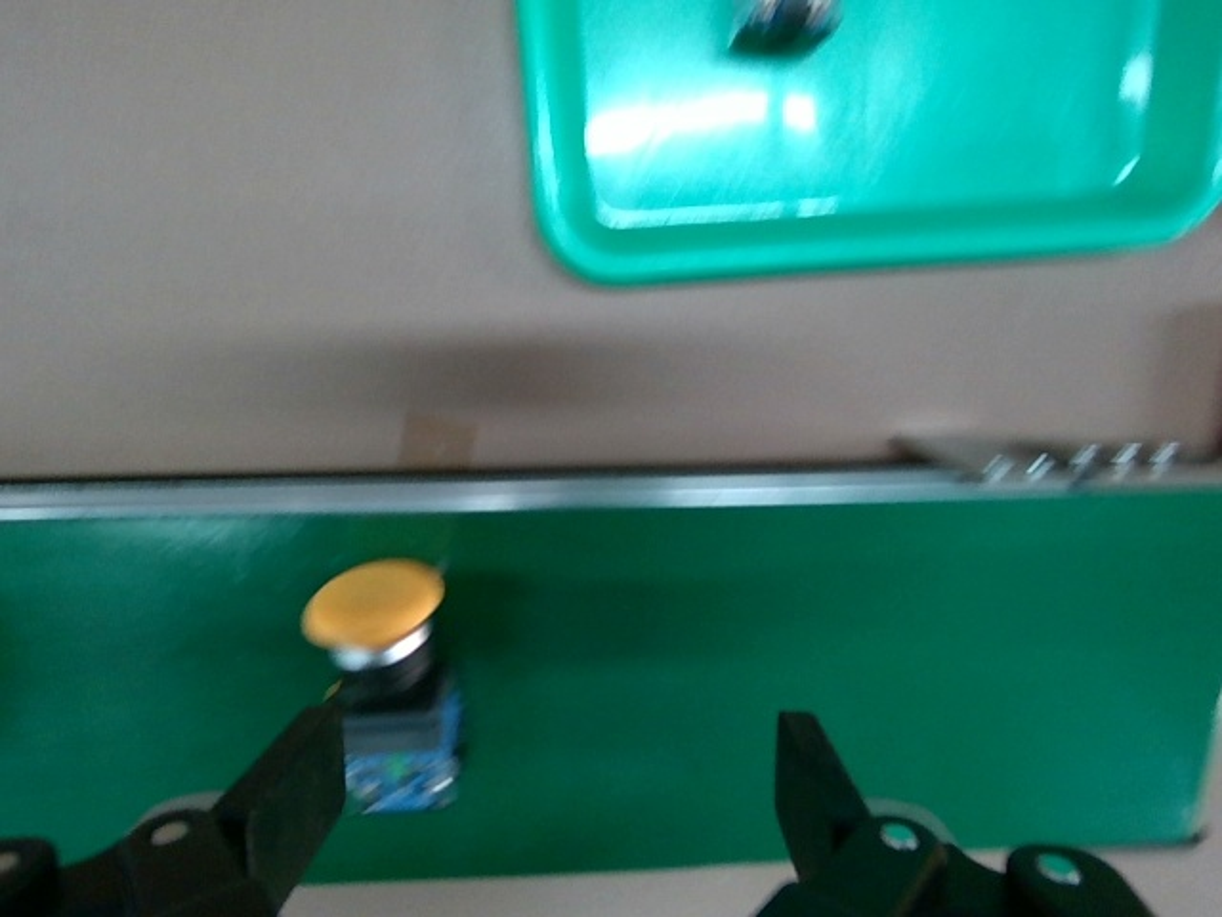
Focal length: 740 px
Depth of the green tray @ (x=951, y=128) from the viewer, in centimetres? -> The distance from the camera to the green tray @ (x=951, y=128) is 27.8 centimeters.
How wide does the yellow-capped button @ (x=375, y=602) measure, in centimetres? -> A gripper closing on the yellow-capped button @ (x=375, y=602) needs an opening of about 3.9 centimeters.
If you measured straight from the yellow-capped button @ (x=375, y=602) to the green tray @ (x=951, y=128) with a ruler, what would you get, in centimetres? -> The yellow-capped button @ (x=375, y=602) and the green tray @ (x=951, y=128) are 26.8 centimeters apart.
